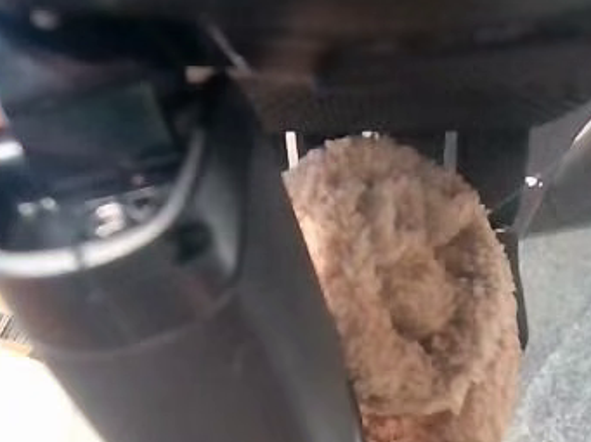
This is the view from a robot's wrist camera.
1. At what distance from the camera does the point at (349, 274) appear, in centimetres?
Roughly 9.1cm.
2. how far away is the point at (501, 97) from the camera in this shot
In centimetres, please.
Approximately 6.8cm.
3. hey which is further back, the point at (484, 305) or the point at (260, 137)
the point at (484, 305)
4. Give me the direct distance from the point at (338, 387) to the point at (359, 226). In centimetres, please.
About 2.8cm, straight-line.
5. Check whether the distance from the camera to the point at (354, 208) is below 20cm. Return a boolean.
true
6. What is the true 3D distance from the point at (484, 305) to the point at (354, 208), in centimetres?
approx 3.2cm
